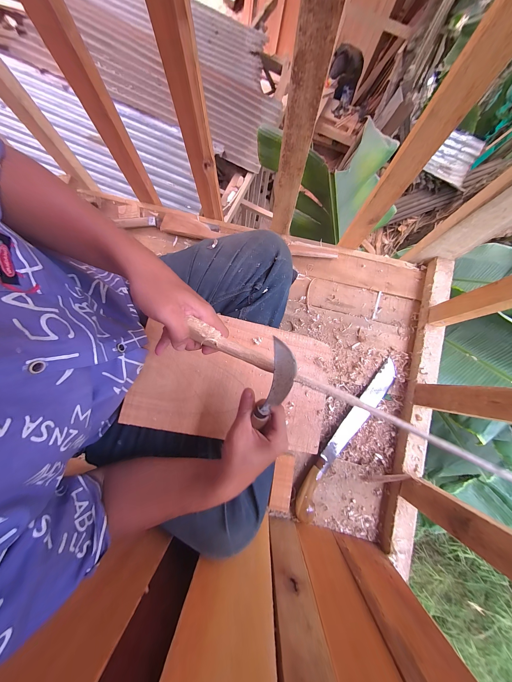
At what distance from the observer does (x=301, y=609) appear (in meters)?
0.294

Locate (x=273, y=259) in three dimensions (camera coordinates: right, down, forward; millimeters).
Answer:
(31, -140, 371)

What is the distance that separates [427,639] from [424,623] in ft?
0.098

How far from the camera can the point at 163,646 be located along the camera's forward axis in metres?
0.220

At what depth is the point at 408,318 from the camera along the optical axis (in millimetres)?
574

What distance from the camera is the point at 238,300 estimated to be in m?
0.385

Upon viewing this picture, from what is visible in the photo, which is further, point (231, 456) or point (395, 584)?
point (395, 584)

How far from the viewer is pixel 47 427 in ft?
0.660

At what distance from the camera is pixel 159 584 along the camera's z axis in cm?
28.7

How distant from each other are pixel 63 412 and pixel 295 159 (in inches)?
21.19

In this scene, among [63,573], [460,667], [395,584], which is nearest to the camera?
[63,573]

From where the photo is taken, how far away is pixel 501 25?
0.227 meters

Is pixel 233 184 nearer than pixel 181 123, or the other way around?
pixel 181 123

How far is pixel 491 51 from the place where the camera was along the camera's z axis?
0.244 m

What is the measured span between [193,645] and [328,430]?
403 millimetres

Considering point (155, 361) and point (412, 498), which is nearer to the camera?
point (155, 361)

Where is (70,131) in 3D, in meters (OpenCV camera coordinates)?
(-1.298, -1.468, 1.509)

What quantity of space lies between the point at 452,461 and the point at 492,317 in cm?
102.0

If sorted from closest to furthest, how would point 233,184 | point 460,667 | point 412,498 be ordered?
point 460,667 → point 412,498 → point 233,184

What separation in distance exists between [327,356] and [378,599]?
38.4 cm

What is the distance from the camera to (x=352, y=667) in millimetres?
266

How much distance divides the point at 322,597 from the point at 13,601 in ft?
1.342

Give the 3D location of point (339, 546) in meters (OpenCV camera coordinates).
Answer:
(0.172, 0.422, 0.442)
